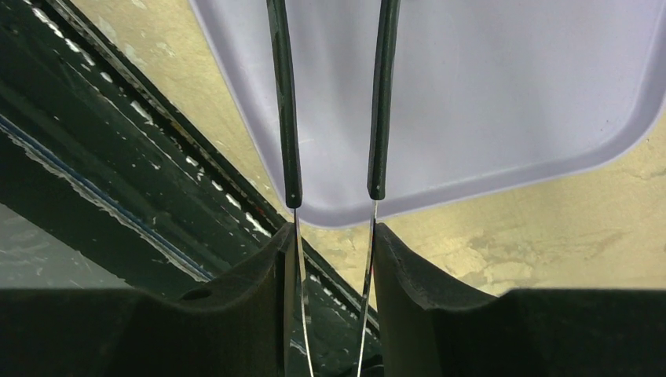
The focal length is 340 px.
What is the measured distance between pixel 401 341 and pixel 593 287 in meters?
0.325

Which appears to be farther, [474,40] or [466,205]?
[466,205]

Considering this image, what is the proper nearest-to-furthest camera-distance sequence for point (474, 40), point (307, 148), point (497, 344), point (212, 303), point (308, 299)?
point (497, 344)
point (212, 303)
point (474, 40)
point (307, 148)
point (308, 299)

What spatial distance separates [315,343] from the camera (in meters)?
0.319

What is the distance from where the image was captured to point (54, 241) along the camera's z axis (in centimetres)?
21.7

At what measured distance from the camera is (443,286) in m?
0.079

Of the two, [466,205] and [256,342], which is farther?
[466,205]

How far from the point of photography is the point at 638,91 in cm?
18.8

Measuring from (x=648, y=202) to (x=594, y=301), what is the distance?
291 mm

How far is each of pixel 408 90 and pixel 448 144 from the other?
0.043m

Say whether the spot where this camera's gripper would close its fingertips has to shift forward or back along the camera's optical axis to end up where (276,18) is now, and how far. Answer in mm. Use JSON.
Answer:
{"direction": "back", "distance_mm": 40}

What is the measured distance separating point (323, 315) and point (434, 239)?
117 mm

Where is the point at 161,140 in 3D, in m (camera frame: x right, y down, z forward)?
(-0.099, -0.030, 0.188)

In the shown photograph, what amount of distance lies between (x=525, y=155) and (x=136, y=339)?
8.83 inches

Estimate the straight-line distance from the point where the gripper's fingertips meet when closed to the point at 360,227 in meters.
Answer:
0.093

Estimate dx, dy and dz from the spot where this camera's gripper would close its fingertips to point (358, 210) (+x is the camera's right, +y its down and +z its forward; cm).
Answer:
(1.4, -0.5, 7.4)

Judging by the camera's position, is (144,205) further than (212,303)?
Yes

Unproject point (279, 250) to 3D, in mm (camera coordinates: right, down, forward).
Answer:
(-19, 18, 107)

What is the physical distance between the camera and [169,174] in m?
0.201

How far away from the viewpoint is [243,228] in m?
0.230

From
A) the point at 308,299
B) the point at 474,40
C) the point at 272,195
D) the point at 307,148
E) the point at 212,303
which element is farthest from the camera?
the point at 308,299

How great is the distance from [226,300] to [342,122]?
13.7cm

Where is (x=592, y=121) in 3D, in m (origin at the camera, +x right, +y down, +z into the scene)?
(0.148, -0.043, 0.198)

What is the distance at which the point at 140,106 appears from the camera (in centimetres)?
17.7

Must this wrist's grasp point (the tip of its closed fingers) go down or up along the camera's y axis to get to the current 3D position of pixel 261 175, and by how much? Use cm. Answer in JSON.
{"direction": "up", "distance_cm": 2.7}

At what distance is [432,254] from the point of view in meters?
0.262

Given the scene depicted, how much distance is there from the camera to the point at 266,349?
7.7cm
